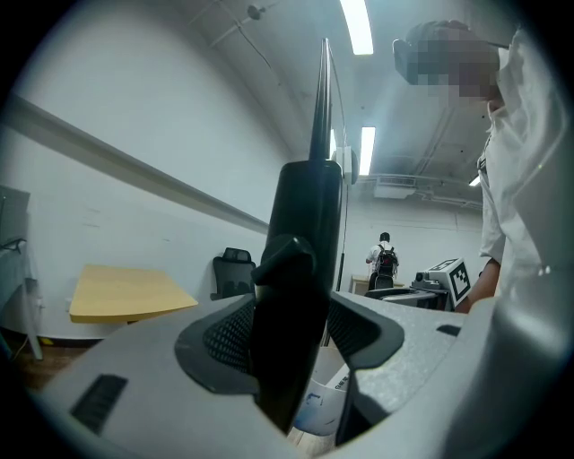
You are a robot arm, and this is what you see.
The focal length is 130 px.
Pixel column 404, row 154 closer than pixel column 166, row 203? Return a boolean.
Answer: false
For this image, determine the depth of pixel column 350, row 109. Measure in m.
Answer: 1.67 m
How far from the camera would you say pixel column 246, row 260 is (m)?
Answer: 1.56 m
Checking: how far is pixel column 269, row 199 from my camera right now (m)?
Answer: 2.14 m
